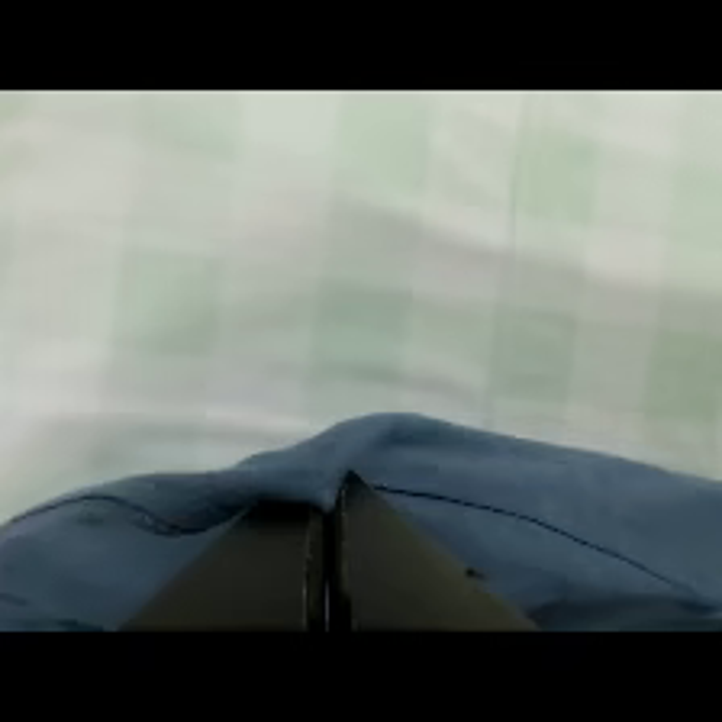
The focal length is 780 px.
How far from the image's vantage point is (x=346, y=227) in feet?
1.018

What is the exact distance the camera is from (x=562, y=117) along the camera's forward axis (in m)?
0.333

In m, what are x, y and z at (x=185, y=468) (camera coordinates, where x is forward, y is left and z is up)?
(0.295, 0.058, -0.036)

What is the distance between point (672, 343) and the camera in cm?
34.6

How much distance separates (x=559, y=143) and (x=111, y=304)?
199mm

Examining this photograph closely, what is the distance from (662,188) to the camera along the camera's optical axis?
1.129 ft

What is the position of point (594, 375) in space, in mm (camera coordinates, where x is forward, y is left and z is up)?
(337, -112, -1)

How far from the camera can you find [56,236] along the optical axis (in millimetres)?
285

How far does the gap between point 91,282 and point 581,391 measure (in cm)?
20.7

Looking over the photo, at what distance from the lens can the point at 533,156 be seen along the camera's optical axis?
1.082ft

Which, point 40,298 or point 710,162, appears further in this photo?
point 710,162

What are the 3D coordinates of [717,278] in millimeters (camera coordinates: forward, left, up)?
(351, -172, 43)

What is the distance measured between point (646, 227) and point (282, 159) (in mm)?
164

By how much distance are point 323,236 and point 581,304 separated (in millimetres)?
117

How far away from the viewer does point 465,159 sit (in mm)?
323

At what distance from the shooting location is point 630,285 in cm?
34.1

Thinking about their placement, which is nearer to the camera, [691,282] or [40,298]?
[40,298]

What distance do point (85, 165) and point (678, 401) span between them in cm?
26.9

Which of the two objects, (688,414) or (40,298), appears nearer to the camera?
(40,298)

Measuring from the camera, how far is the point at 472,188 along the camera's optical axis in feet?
1.060

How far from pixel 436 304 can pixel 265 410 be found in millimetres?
83
